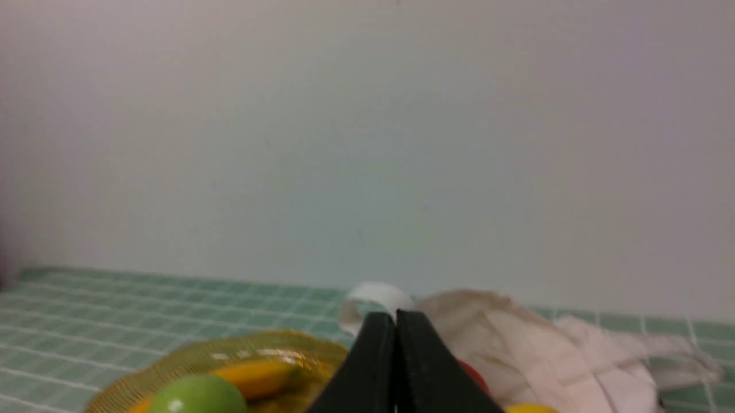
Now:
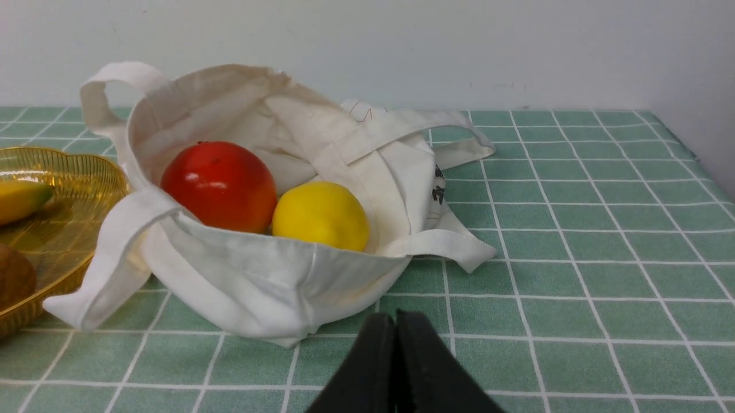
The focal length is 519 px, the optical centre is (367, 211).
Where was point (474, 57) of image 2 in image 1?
[693, 270]
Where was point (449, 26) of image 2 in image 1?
[665, 241]
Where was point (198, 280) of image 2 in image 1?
out of view
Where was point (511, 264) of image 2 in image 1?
out of view
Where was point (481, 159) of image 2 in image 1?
[707, 384]
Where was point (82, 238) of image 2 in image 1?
out of view
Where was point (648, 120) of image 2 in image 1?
out of view
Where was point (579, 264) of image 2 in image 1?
out of view
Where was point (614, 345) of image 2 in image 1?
out of view
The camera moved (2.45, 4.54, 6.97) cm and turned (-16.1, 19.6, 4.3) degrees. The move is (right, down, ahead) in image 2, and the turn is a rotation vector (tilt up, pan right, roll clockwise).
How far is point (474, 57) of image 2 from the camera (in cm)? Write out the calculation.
Same point in image 1: (693, 270)
Lens distortion: small
Corrected for the turn = (693, 270) rotated by (16.1, -19.6, -4.3) degrees = (482, 108)
Disparity in y = 108 − 57 = 51 px
Pixels from centre = 108 − 211 = -103 px
Depth = (focal length × move down − pixels from centre × move ahead) / disparity = (519 × 4.54 − (-103) × 6.97) / 51 = (2356.26 − (-717.91)) / 51 = 3074.17 / 51 = 60.3 cm
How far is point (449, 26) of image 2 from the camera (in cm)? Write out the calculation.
Same point in image 1: (665, 241)
Lens distortion: small
Corrected for the turn = (665, 241) rotated by (16.1, -19.6, -4.3) degrees = (461, 83)
Disparity in y = 83 − 26 = 57 px
Pixels from centre = 83 − 211 = -128 px
Depth = (focal length × move down − pixels from centre × move ahead) / disparity = (519 × 4.54 − (-128) × 6.97) / 57 = (2356.26 − (-892.16)) / 57 = 3248.42 / 57 = 57.0 cm
